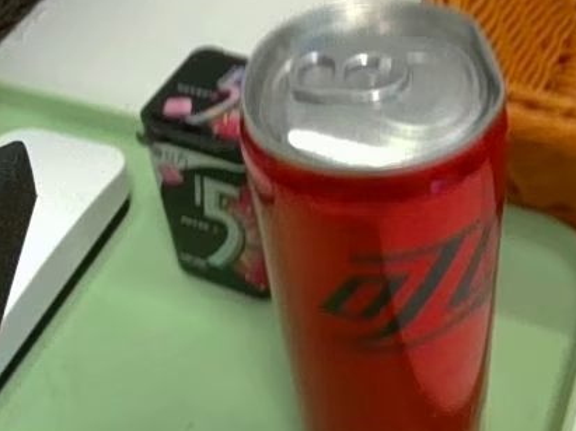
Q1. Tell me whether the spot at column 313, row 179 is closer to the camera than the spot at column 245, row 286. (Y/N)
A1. Y

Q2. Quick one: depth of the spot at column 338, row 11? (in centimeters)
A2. Approximately 20.1 centimetres

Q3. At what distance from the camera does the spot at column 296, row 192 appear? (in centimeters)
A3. Approximately 17.6 centimetres

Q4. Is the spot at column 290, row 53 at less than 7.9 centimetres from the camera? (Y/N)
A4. N

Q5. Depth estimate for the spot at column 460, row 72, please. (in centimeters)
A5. Approximately 18.2 centimetres

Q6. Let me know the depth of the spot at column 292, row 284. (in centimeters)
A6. Approximately 19.9 centimetres

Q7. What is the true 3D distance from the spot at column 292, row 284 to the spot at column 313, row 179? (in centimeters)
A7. Approximately 3.5 centimetres

